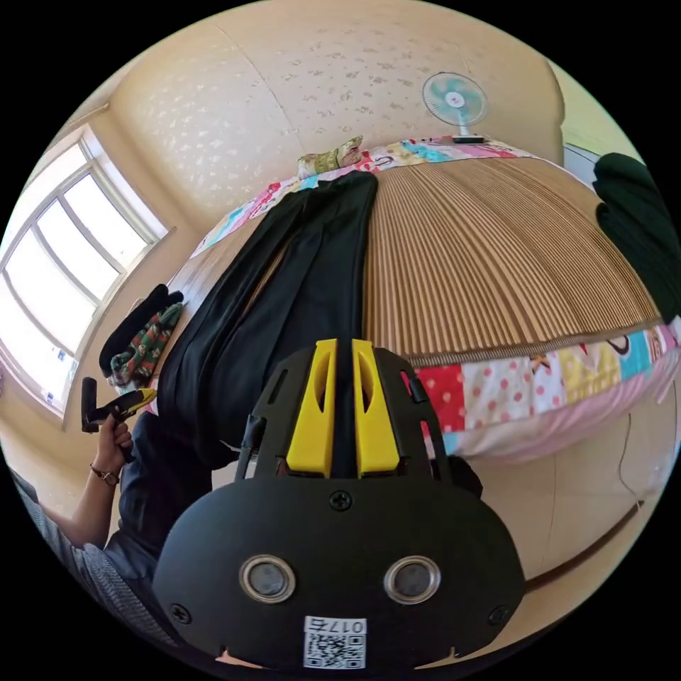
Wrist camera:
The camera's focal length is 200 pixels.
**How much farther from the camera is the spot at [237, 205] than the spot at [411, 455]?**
About 129.0 centimeters.

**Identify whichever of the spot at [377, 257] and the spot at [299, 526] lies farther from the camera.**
The spot at [377, 257].

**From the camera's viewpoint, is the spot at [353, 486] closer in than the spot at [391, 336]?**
Yes.

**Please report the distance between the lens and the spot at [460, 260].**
About 24.2 centimeters.

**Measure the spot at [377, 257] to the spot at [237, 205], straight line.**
About 181.0 centimeters.

